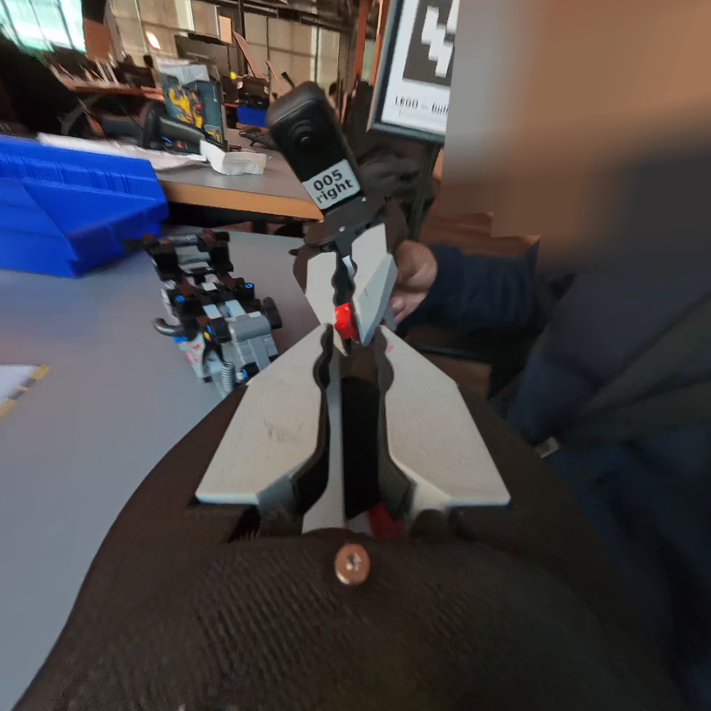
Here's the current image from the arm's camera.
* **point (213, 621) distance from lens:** 4.4 cm
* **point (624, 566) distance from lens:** 14.1 cm
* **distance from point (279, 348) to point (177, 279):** 10.7 cm
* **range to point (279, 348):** 30.1 cm
